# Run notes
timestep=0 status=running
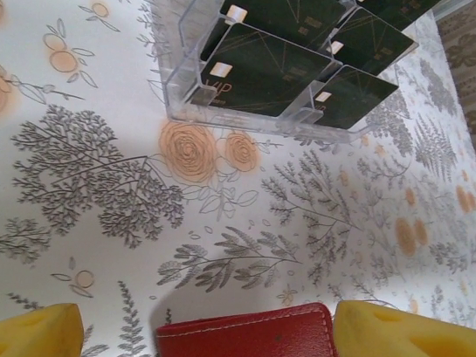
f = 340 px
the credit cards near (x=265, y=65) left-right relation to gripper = right
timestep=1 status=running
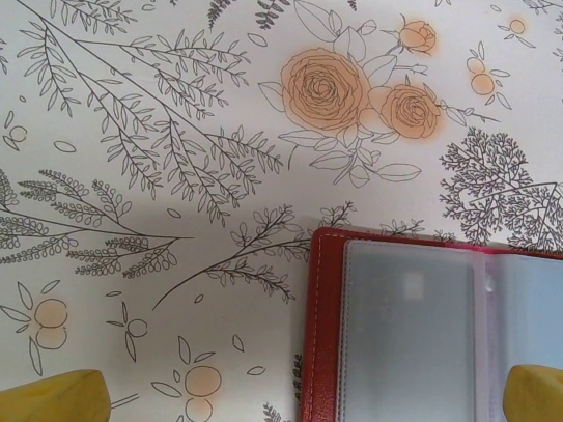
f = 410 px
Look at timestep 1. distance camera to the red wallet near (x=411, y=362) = 15.9 cm
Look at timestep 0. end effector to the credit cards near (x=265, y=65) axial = 13.9 cm
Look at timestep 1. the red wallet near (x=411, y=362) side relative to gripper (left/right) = right
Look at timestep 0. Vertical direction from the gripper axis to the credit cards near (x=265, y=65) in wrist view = up
